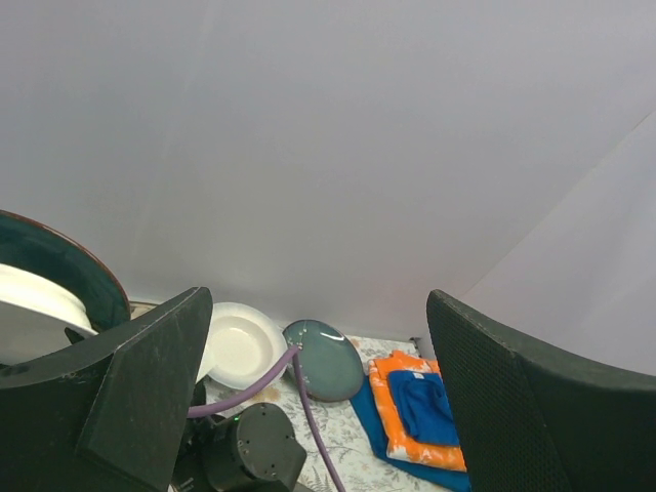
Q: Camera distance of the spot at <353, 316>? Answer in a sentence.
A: It's roughly 104.4 cm from the lens.
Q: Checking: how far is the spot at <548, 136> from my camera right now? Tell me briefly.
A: Approximately 78.4 cm.
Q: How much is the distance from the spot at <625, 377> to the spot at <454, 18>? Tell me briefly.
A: Around 66.1 cm.
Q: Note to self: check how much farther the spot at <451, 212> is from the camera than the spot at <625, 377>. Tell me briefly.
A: 79.9 cm.
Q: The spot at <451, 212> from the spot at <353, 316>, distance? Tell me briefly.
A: About 36.6 cm.
